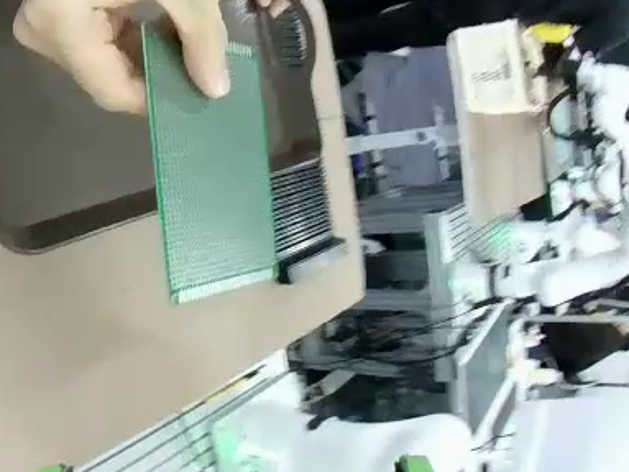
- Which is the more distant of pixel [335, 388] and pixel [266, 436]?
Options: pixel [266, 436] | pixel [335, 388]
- pixel [335, 388]
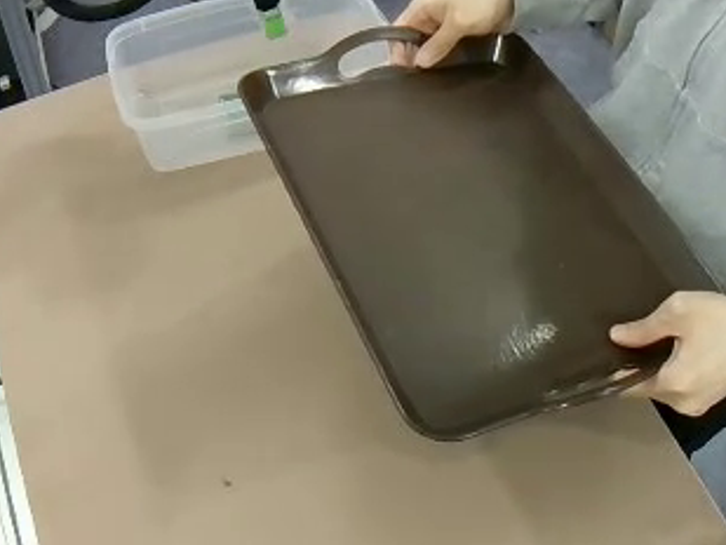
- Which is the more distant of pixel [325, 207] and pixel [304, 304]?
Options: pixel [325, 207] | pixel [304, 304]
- pixel [304, 304]
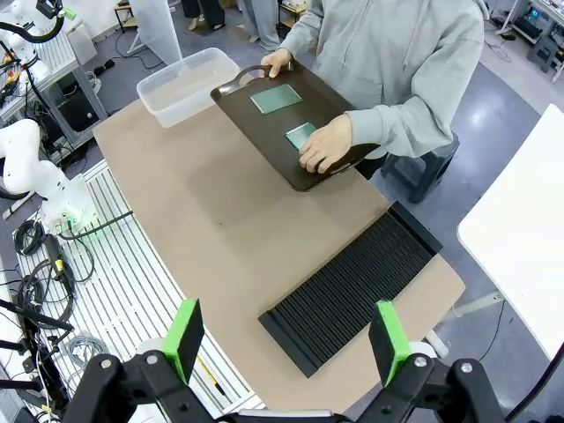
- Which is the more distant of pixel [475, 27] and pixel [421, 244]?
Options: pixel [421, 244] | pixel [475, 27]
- pixel [421, 244]
